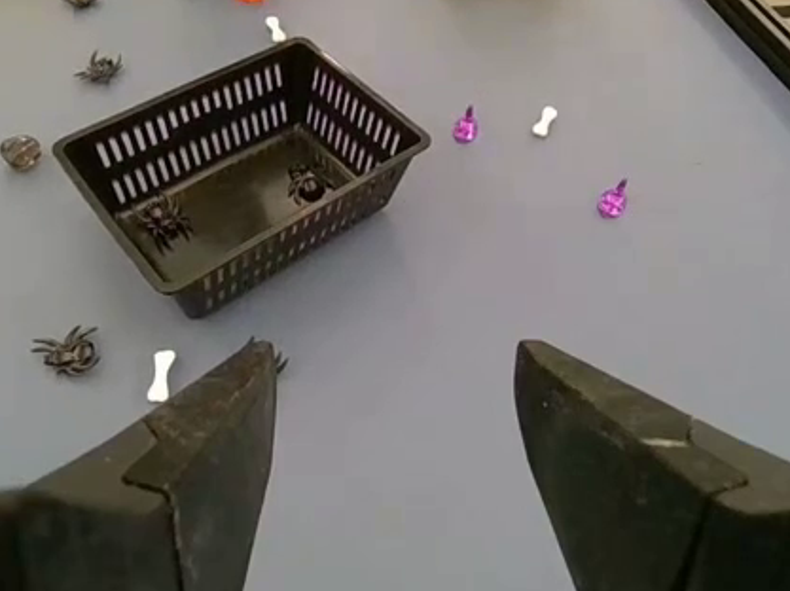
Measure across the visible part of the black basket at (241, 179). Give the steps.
True size ≈ 10.9 cm
Edges: (201, 78), (306, 251)
Size in the image = sqrt((306 - 201)^2 + (251 - 78)^2) = 202 px
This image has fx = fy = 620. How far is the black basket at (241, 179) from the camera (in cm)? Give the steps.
Distance from the camera = focal length * true size / size in the image = 620 * 10.9 / 202 = 33.5 cm
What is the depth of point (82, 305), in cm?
30.9
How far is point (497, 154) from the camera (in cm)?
38.4
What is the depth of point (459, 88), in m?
0.421
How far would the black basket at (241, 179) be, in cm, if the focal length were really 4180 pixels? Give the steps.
Distance from the camera = focal length * true size / size in the image = 4180 * 10.9 / 202 = 225.6 cm
